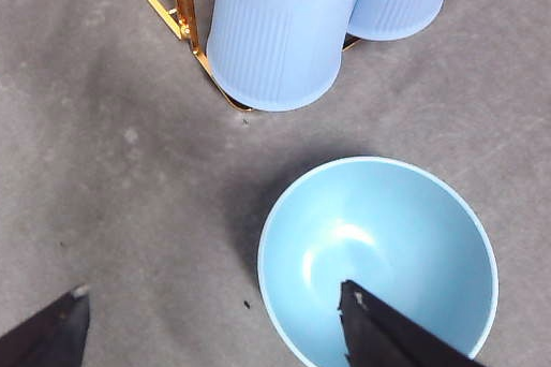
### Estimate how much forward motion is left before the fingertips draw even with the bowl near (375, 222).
17 centimetres

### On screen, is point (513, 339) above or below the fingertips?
Below

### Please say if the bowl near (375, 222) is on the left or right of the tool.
Right

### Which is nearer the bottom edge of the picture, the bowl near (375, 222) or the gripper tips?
The gripper tips

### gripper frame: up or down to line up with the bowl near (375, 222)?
Down

